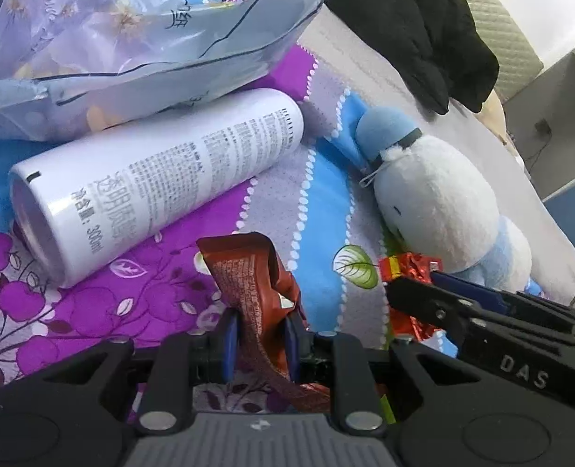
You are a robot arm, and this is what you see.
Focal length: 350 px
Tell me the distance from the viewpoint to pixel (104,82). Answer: 0.110m.
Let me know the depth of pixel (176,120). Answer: 0.160m.
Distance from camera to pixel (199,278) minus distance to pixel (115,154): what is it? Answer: 0.057m.
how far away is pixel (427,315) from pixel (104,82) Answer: 0.166m.
